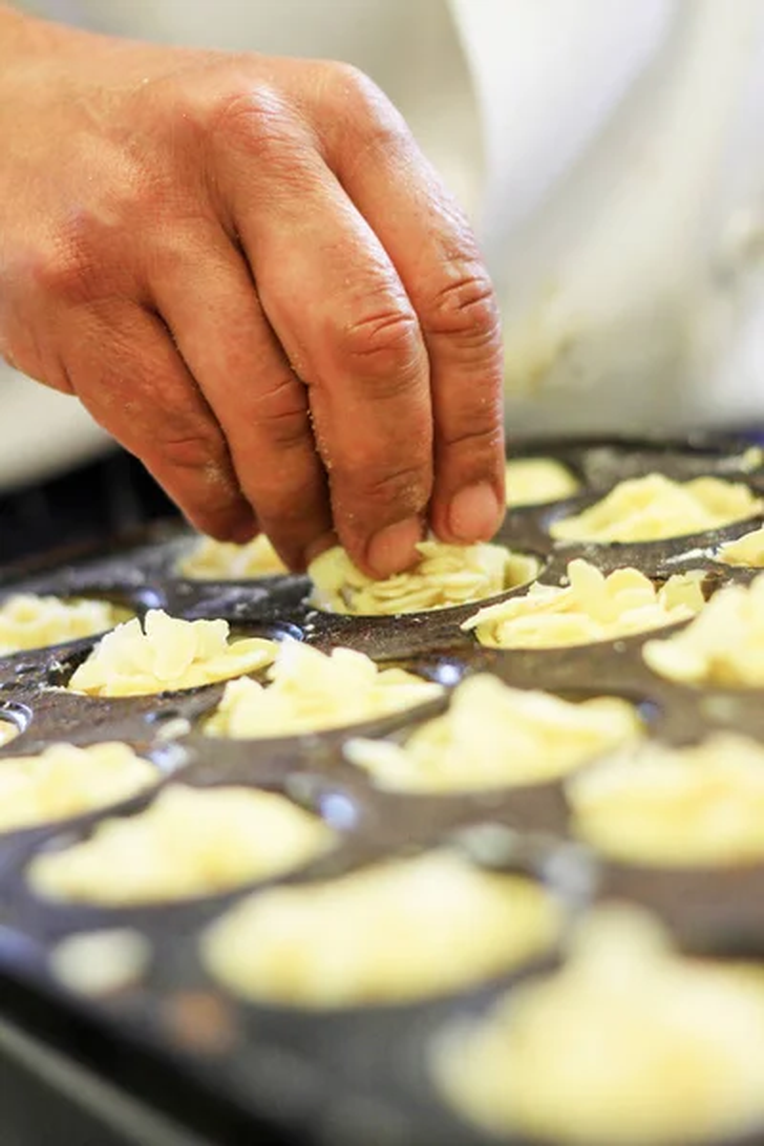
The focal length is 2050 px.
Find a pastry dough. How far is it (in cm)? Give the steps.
Pixel: (382, 934)
Edge pixels: (203, 957), (558, 912)
Apparent size = sqrt((558 - 203)^2 + (957 - 912)^2) = 358 px
Real size ≈ 5.1 cm
Depth = focal length * real size / apparent size = 2050 * 5.1 / 358 = 29.2 cm
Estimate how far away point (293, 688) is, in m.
0.374
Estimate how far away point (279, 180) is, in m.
0.423
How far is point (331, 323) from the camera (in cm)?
41.4
